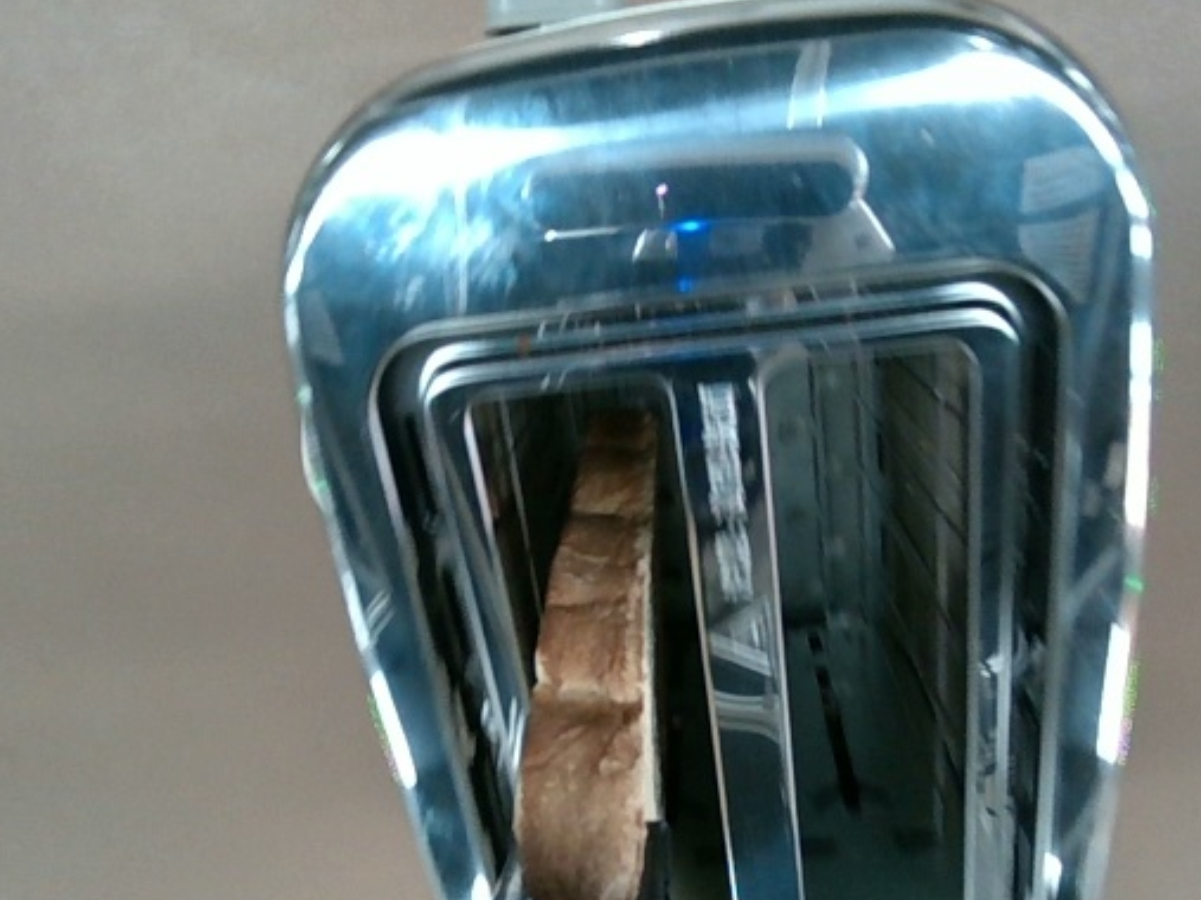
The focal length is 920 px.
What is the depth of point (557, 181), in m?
0.14
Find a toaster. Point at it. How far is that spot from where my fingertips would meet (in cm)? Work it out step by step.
Where the fingertips would meet: pixel (594, 875), depth ~ 16.4 cm
Toaster: pixel (820, 228), depth ~ 14.4 cm
Ahead = object depth - fingertip depth = 14.4 - 16.4 = -2.0 cm
Right of the fingertips ~ 3.7 cm
Down from the fingertips ~ -10.9 cm
Straight-line distance = sqrt(ahead**2 + right**2 + down**2) = sqrt((-2.0)**2 + 3.7**2 + (-10.9)**2) = 11.7 cm
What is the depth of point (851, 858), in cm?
21.5
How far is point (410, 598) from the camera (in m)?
0.17
